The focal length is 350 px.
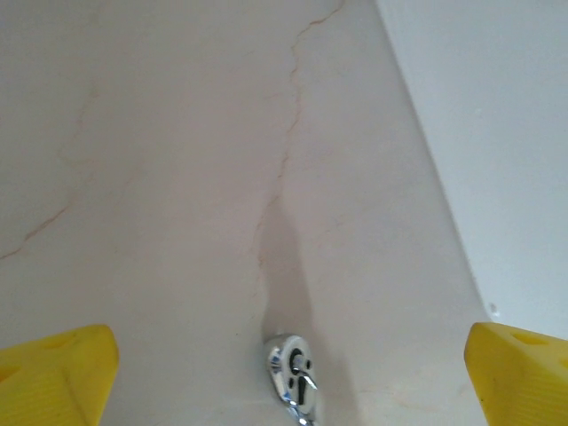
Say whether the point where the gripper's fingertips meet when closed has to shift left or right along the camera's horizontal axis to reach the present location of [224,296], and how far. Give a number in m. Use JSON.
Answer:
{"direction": "left", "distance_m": 0.035}

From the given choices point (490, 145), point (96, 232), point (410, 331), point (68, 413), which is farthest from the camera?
point (490, 145)

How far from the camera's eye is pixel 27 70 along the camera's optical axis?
0.617 ft

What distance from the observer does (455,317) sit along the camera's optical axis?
22.0cm

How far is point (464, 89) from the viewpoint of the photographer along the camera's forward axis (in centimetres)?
24.1

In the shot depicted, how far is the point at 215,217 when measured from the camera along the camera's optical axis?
0.198 meters

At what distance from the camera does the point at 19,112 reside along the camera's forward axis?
0.605ft

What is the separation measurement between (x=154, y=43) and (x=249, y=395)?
20.8 centimetres

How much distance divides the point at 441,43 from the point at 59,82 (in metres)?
0.244

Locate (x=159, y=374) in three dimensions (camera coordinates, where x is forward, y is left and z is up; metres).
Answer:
(0.181, 0.066, -0.085)

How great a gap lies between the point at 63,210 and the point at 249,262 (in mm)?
102

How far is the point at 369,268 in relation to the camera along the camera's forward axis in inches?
8.38

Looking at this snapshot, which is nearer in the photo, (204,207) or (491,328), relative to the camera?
(491,328)

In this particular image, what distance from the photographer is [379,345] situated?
20.8 cm

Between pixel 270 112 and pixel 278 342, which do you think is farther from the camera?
pixel 270 112

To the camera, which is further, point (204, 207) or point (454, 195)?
point (454, 195)

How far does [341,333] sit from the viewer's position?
0.670 ft

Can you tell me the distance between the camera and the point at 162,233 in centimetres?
19.1

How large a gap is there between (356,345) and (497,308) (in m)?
0.100

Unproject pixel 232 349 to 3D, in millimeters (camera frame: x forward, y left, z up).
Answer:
(191, 29, -75)

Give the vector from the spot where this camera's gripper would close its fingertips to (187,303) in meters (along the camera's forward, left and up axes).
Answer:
(0.096, 0.054, -0.014)

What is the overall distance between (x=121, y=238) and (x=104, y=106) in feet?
0.246

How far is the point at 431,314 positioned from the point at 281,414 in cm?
10.8

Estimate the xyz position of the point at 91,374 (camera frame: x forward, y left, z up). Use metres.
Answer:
(0.084, 0.047, -0.039)

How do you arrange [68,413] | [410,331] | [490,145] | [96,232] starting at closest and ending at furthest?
[68,413]
[96,232]
[410,331]
[490,145]

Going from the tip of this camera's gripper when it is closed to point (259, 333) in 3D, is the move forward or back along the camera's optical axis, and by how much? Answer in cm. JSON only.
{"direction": "forward", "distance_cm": 10.1}

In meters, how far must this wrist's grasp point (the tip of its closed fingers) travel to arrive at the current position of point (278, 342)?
0.100
